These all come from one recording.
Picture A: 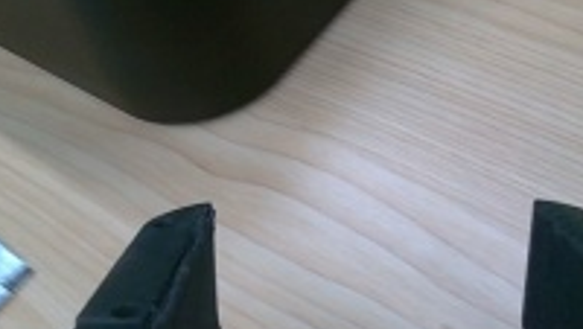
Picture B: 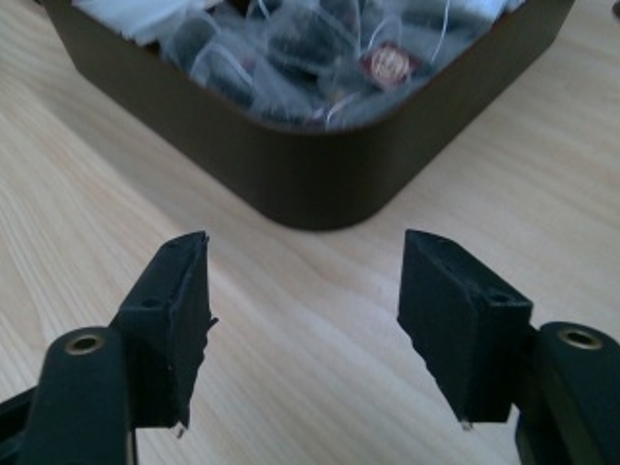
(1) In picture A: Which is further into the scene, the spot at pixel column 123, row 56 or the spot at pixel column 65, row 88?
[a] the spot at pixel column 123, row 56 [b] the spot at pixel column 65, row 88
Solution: [b]
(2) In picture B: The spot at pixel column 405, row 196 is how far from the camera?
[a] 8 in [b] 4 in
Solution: [a]
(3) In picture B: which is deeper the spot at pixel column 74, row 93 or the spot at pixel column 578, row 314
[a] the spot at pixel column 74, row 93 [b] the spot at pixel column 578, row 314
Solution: [a]
